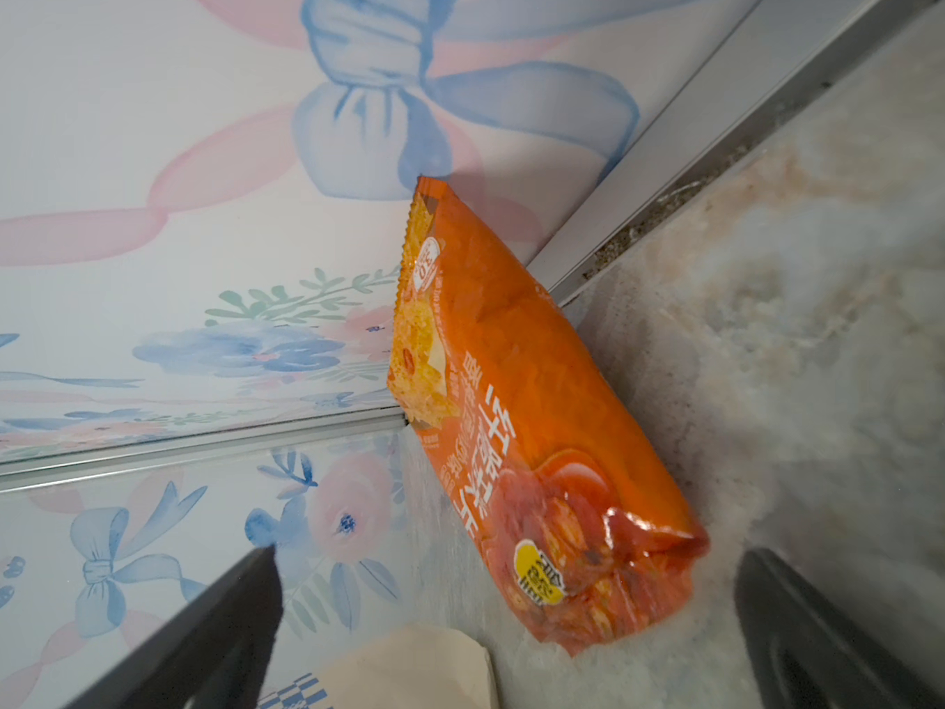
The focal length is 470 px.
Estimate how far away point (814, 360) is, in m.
0.092
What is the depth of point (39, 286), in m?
0.209
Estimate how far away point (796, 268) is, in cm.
9.5
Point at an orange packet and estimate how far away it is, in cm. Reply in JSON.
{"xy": [590, 538], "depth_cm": 11.2}
